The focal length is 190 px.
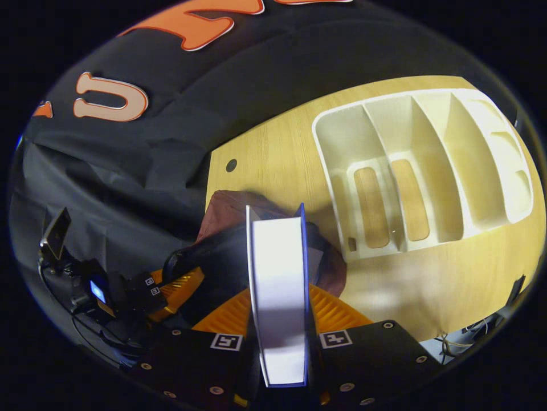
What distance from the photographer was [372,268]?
0.30 m

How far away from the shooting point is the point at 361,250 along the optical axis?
319 millimetres

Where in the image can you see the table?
(450, 285)

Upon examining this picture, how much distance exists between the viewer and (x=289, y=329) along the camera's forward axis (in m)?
0.10

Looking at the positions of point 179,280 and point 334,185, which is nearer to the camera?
point 179,280

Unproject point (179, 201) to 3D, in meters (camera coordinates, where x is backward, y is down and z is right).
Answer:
(-0.752, -0.021, -0.423)

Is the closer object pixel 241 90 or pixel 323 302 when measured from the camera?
pixel 323 302

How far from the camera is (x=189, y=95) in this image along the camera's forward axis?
1.174 feet

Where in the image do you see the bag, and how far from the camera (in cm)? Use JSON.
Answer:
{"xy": [228, 211], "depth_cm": 41.1}

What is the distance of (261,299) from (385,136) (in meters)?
0.33

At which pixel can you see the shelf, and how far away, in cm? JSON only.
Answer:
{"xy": [421, 171], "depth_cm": 27.2}

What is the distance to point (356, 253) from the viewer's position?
30.8cm

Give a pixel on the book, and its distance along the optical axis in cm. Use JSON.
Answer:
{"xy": [279, 285], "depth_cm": 10.8}

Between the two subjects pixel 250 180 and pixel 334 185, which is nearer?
pixel 334 185

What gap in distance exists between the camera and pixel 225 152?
0.68m

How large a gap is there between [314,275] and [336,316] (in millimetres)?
256

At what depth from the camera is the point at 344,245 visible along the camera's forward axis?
226 mm

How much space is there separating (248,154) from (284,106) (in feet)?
0.71

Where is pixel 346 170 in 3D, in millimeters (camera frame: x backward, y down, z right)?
(-354, -81, 149)

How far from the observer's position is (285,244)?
0.12m

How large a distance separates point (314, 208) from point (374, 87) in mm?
439
